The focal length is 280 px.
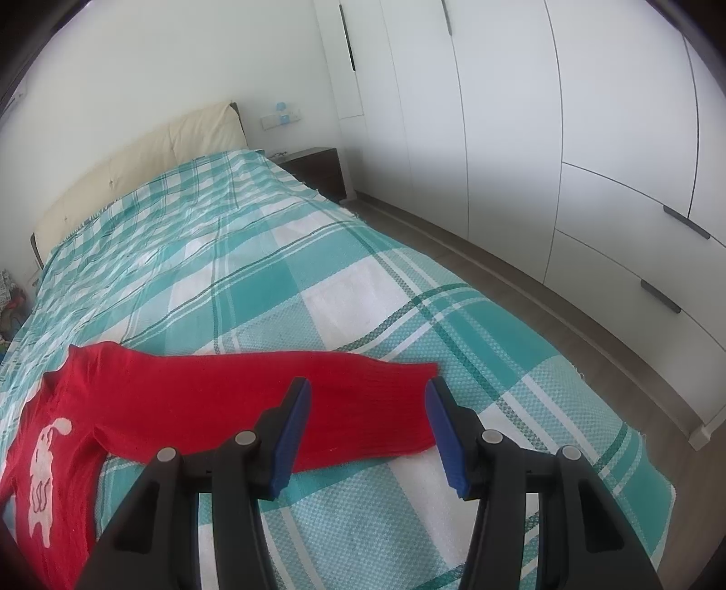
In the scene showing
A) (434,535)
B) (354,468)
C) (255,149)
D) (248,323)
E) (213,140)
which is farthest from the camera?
(255,149)

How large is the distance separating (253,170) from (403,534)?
124.2 centimetres

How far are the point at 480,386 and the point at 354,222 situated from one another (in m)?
0.26

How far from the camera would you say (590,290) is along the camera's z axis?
0.65 metres

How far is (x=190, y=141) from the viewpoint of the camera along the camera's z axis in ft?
3.62

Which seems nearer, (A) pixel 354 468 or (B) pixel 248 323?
(A) pixel 354 468

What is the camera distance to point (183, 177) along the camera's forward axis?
1077 millimetres

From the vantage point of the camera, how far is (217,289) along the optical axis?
30.8 cm

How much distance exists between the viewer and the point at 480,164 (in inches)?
32.95

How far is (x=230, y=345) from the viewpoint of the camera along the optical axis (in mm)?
239

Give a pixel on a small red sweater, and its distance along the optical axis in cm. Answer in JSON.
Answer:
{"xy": [190, 400], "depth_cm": 20.2}

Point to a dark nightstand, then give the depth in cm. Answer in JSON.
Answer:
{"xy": [317, 170], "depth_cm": 140.7}

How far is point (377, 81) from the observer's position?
103.9cm

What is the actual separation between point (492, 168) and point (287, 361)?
0.93m

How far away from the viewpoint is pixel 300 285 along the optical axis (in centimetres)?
27.1

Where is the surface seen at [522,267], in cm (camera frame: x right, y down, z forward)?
(56.1, -16.5, 89.0)

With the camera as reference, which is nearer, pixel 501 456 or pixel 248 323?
pixel 501 456

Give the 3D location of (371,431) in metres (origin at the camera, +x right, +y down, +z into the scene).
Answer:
(0.003, 0.073, 0.163)

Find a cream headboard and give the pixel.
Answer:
(135, 167)

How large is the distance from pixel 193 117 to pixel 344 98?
3.055 feet
